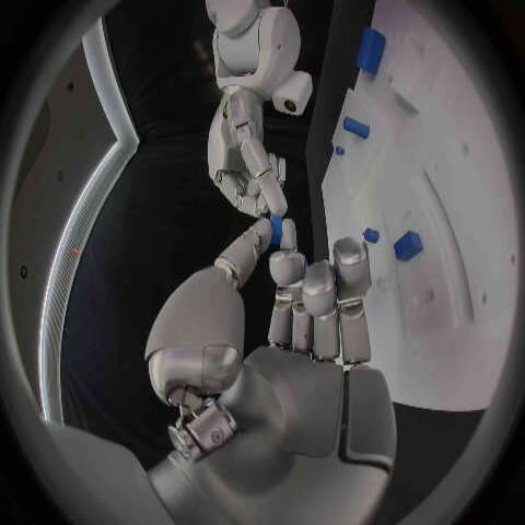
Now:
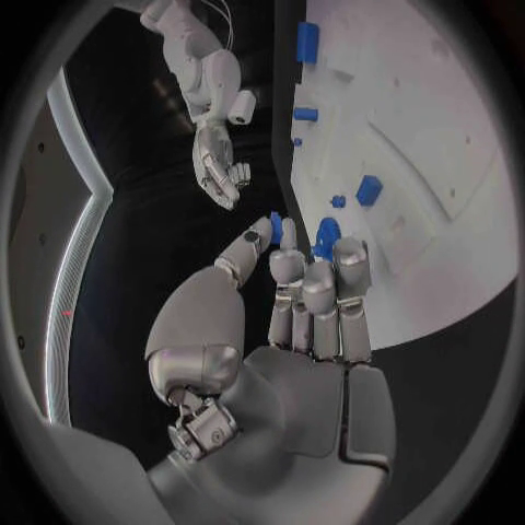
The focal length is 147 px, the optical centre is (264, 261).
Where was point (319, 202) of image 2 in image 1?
[349, 225]
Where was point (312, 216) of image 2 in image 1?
[337, 233]
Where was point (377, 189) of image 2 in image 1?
[417, 249]
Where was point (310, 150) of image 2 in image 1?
[350, 165]
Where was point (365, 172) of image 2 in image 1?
[409, 224]
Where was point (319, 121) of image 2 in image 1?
[368, 141]
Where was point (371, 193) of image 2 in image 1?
[409, 250]
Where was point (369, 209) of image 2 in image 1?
[402, 263]
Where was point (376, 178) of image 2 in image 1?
[419, 238]
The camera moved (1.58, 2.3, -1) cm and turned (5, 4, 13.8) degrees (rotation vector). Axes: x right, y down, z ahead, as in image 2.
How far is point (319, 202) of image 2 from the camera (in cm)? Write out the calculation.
In image 1: (349, 225)
Lens distortion: too large to triangulate
Depth: about 25.6 cm
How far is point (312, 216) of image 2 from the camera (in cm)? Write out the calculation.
In image 1: (337, 233)
Lens distortion: too large to triangulate
Depth: about 30.5 cm
